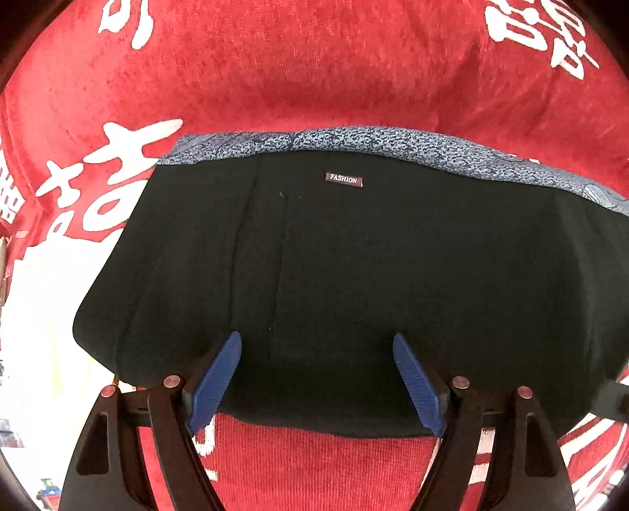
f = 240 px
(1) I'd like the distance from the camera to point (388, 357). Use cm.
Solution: It's 11 centimetres away.
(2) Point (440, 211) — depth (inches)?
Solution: The depth is 6 inches.
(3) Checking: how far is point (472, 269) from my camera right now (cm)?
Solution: The camera is 13 centimetres from point (472, 269).
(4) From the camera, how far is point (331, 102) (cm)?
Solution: Maybe 17 centimetres.
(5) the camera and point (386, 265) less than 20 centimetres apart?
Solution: Yes.
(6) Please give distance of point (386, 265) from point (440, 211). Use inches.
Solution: Somewhere around 2 inches.
